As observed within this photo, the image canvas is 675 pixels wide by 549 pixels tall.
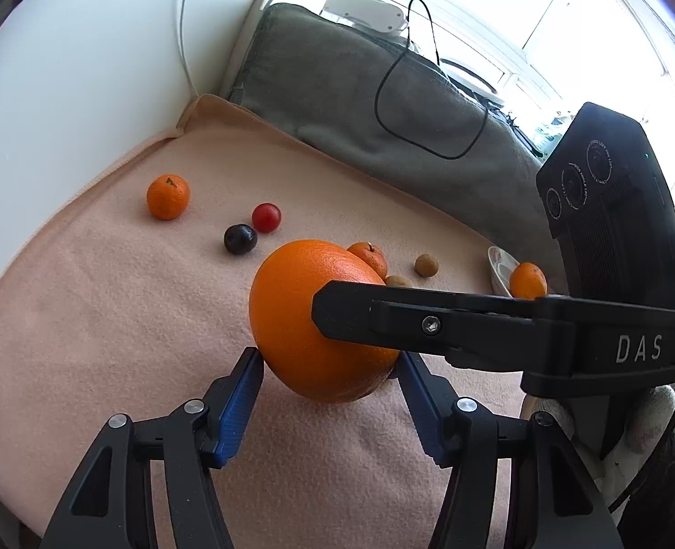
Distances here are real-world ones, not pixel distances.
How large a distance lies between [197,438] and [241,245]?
0.492 ft

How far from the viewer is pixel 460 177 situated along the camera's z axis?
35.5 centimetres

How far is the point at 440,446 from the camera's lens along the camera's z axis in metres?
0.064

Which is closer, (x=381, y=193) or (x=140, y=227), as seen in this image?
(x=140, y=227)

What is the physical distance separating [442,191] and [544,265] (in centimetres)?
32.0

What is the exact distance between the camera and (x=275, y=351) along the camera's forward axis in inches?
3.93

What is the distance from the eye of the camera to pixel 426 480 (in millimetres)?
135

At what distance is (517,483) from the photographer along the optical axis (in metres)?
0.050

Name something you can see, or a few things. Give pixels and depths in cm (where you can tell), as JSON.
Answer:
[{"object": "pink blanket", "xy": [111, 323], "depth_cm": 11.6}, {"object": "grey cushion", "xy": [336, 92], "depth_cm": 31.2}, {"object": "white wall", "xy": [66, 79]}]

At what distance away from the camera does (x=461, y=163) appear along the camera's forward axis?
1.135 feet

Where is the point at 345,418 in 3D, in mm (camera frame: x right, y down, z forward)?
(5, 85, 148)

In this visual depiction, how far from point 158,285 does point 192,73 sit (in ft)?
0.837

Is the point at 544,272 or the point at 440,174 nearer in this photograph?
the point at 440,174

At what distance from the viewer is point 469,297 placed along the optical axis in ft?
0.220

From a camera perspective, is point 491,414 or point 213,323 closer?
point 491,414

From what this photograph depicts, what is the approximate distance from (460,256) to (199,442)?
382 millimetres

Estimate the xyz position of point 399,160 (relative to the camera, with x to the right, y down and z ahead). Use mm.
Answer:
(86, -158, 356)

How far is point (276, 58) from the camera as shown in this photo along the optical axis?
280 millimetres
